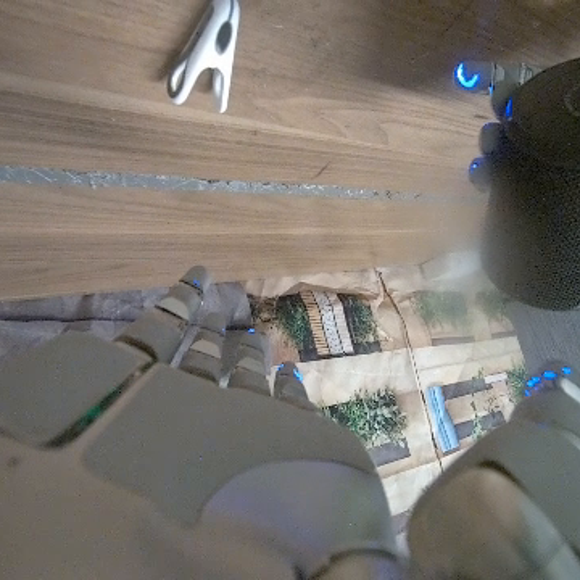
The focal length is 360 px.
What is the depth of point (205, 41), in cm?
18.8
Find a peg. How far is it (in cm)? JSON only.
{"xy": [203, 52], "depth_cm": 19.1}
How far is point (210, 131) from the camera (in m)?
0.269
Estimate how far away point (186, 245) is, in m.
0.434
